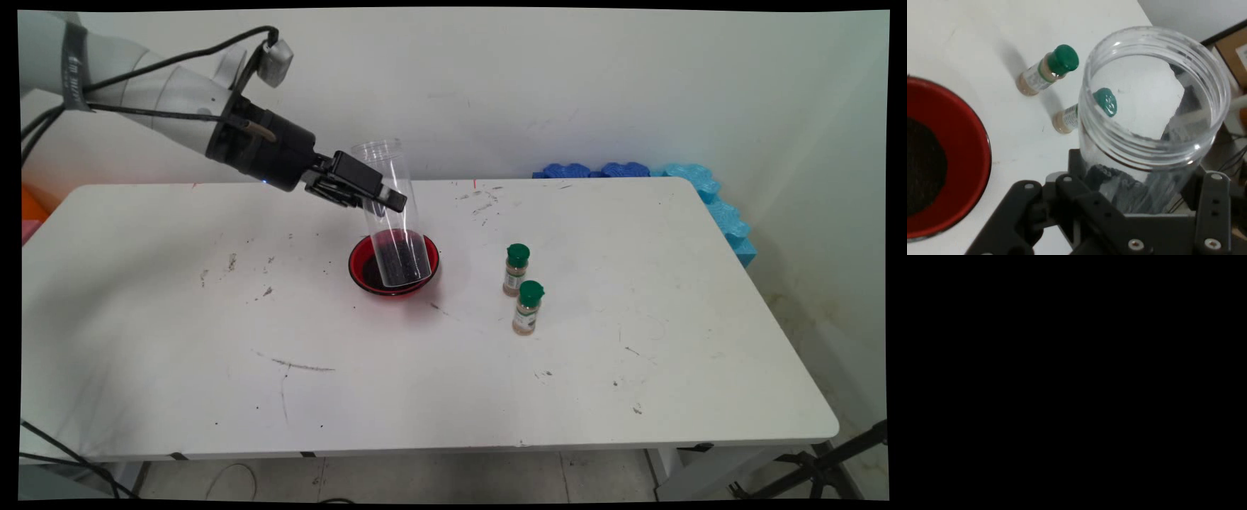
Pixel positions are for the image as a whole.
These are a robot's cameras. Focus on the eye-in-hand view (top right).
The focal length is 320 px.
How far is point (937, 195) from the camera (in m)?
0.341
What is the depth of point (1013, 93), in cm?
45.9
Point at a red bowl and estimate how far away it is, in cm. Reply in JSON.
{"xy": [966, 175], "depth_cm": 34.4}
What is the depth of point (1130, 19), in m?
0.720
